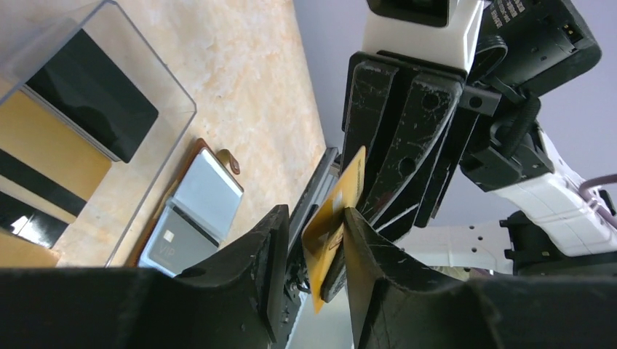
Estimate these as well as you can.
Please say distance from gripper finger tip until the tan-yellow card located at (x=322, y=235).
0.016 m.
